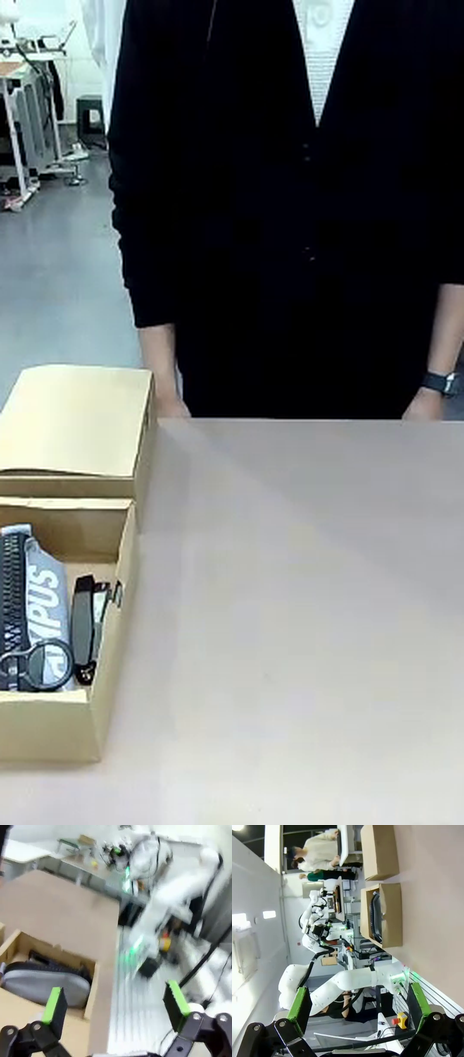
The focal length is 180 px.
- straight-line distance the spot at (83, 925) to the pouch near (43, 982): 407 mm
- straight-line distance the open box near (91, 997) to the spot at (115, 926): 509 mm
- straight-line distance the spot at (51, 838) to the spot at (45, 1041): 3843 mm
- straight-line distance the spot at (19, 1022) to the spot at (170, 1038): 584 mm
- the spot at (45, 1041) camera depth: 75 mm
- closest to lens, the spot at (19, 1022) or the open box near (91, 997): the spot at (19, 1022)
- the pouch near (43, 982) range from camera: 330 mm
